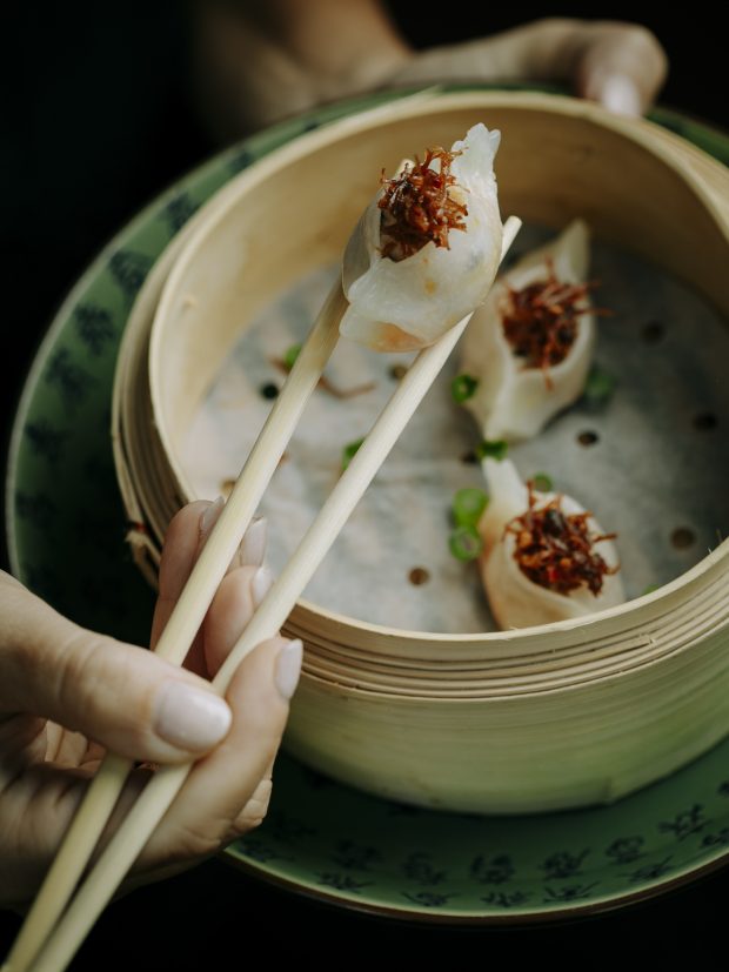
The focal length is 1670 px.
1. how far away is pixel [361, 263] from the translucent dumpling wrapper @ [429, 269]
About 0.015 m
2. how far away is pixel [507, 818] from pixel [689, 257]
About 0.152 m
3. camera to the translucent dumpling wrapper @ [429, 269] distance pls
About 0.348 m
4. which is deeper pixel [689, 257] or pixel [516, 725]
Pixel [689, 257]
